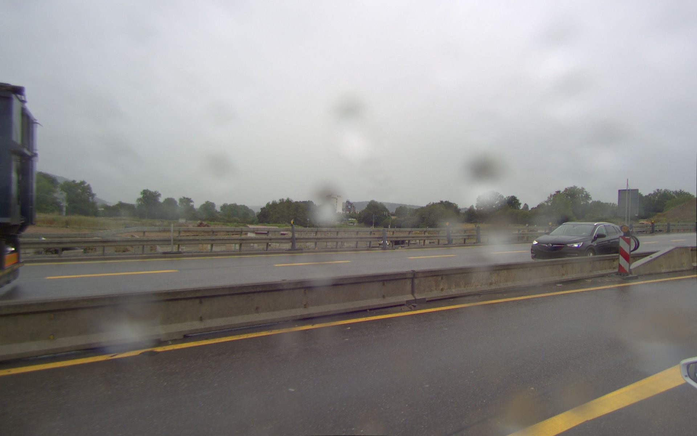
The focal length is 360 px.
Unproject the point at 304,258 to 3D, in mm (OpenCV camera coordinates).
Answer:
(-1715, 1333, 13177)

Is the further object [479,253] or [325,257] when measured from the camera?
[479,253]

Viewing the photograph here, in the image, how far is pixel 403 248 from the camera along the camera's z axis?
1820 centimetres

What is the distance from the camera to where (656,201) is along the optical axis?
9.96 meters

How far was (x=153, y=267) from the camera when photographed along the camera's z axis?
1030cm

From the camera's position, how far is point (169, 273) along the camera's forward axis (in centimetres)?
924

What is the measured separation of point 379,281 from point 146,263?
872cm

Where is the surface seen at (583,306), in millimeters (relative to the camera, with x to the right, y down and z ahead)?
(7027, 2478, 10817)

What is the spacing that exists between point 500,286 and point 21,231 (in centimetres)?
955

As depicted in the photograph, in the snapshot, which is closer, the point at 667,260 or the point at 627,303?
the point at 627,303

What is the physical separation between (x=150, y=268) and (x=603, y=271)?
1314 cm

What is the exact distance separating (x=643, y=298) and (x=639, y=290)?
24 cm

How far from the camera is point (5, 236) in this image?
6.44m

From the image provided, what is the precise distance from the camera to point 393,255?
14641 millimetres

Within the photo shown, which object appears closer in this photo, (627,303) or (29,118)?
(29,118)

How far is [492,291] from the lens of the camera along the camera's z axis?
25.3ft

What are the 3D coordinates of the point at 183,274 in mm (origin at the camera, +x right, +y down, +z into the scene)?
(-4280, 1318, 9133)

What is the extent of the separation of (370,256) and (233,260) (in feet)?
16.9

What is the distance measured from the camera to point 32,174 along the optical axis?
6539mm

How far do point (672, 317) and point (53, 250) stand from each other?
50.3 feet

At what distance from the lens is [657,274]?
1021 centimetres

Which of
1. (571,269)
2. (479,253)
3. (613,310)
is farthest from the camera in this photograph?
(479,253)

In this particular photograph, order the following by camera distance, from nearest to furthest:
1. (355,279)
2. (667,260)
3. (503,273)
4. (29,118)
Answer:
1. (355,279)
2. (29,118)
3. (503,273)
4. (667,260)
